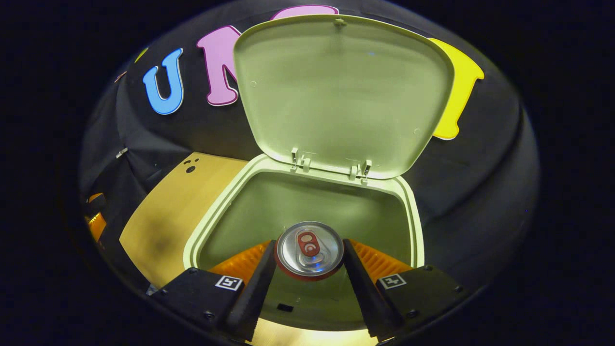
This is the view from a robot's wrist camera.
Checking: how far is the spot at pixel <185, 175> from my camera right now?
56.0cm
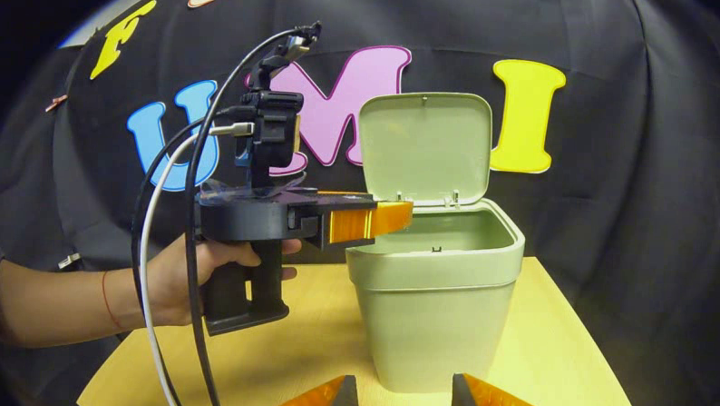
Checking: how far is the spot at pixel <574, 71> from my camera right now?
43.6cm
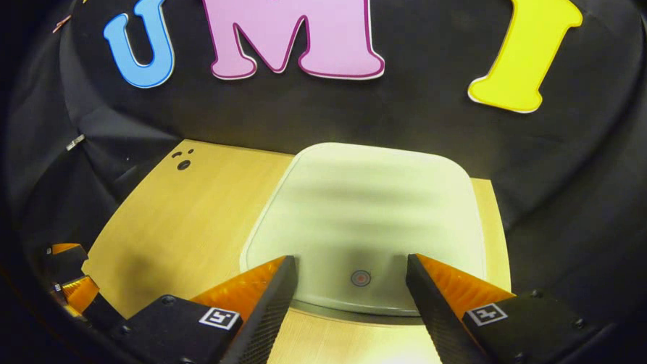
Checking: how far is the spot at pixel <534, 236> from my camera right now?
44.9cm
